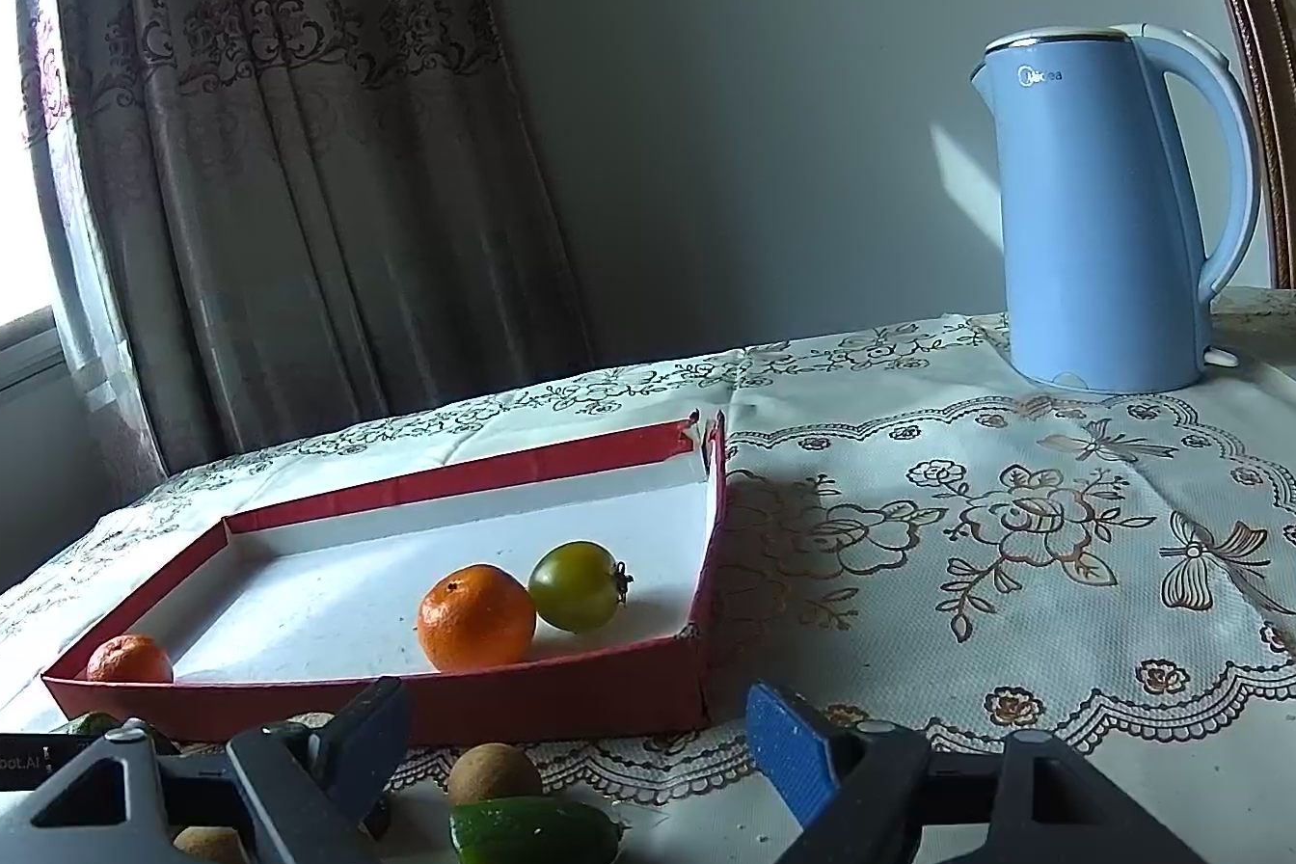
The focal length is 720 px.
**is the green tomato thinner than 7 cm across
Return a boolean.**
true

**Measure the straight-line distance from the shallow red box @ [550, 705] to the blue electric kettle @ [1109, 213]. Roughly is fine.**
41 cm

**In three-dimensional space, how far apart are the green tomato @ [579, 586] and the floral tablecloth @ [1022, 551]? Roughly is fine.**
17 cm

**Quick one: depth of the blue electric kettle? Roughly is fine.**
31 cm

